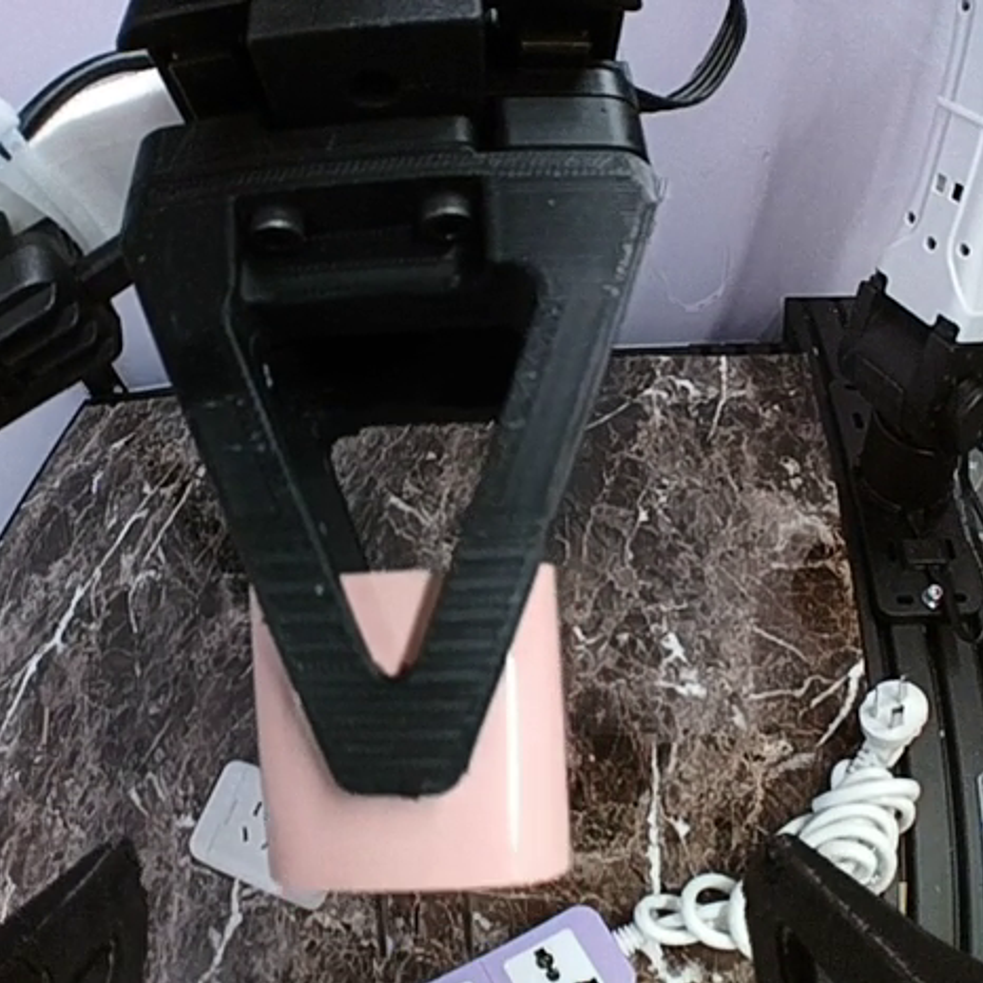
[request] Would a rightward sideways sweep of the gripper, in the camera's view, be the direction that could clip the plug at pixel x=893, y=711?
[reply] yes
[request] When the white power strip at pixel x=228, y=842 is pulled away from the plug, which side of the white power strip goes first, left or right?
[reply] left
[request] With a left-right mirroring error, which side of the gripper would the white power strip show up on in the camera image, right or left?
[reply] right
